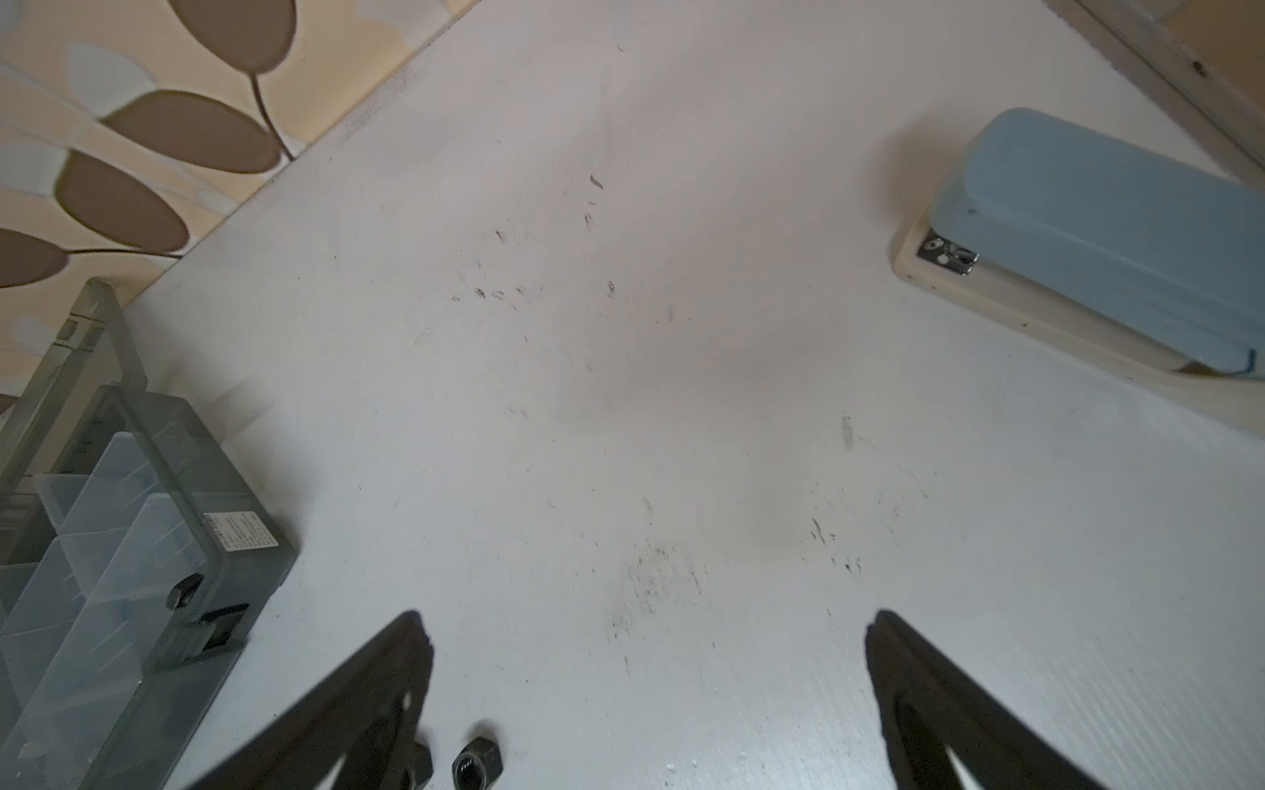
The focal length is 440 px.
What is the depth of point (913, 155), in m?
0.212
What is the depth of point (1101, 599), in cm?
16.1
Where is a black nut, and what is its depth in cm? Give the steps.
Location: (476, 758)
Edge pixels: (453, 763), (501, 763)
Size in pixels = 501 - 453 = 48 px
Real size ≈ 2.4 cm
Distance = focal length · real size / size in pixels = 440 · 2.4 / 48 = 22.0 cm
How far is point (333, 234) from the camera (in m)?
0.345
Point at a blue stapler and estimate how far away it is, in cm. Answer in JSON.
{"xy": [1087, 239], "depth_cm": 13.1}
